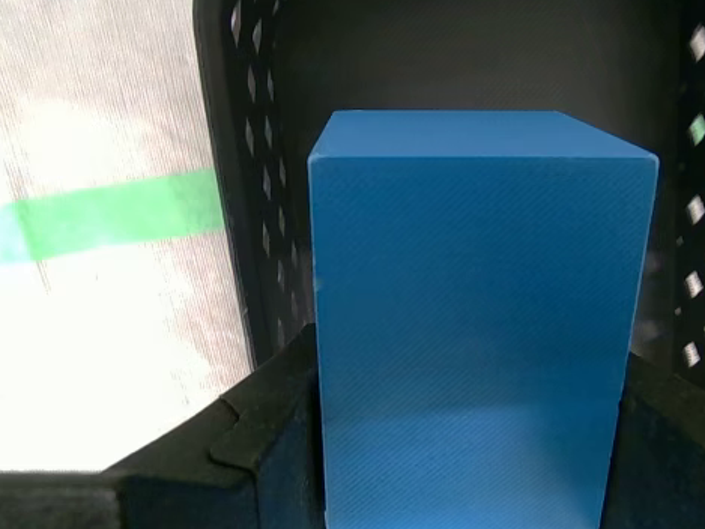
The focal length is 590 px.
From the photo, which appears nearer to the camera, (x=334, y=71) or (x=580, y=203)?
(x=580, y=203)

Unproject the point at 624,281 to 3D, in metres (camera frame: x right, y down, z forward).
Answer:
(0.034, 0.002, 0.071)

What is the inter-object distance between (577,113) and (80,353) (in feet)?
0.572

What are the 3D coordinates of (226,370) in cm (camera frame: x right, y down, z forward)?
(-4.1, 3.5, 19.8)

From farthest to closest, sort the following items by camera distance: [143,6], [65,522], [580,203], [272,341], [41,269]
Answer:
[41,269] > [143,6] > [272,341] > [580,203] > [65,522]

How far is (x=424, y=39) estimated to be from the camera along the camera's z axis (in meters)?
0.170

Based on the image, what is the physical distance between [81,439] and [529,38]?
19.3 centimetres

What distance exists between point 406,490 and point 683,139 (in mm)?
148

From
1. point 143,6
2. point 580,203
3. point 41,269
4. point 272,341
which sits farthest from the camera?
point 41,269

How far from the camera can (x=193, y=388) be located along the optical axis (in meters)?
0.200

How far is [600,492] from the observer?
82mm

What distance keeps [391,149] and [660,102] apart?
0.143 m

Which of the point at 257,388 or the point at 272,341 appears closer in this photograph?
the point at 257,388

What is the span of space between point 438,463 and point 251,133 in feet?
0.294

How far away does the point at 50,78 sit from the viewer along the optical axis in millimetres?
173

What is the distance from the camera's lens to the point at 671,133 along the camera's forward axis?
0.176m

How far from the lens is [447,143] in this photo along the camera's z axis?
74mm

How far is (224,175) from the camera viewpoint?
0.126 m

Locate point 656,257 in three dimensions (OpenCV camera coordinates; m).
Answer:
(0.099, -0.002, 0.186)

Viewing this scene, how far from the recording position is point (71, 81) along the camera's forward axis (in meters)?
0.173

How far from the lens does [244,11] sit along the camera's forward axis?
13.1 cm

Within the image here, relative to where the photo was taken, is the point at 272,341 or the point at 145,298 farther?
the point at 145,298

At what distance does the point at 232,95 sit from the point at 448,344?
79 mm
